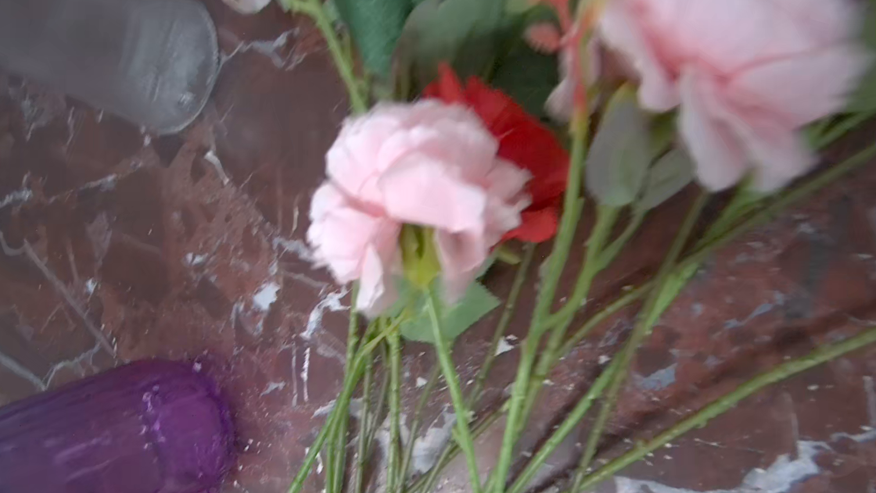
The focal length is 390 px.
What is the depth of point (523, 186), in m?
0.142
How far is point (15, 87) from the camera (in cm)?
33.5
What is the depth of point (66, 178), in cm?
31.9
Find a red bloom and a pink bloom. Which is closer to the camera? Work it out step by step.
Red bloom: at (547, 188), depth ≈ 14.7 cm
Pink bloom: at (416, 168), depth ≈ 12.1 cm
Comparison: 12.1 < 14.7
Closer to the camera: pink bloom
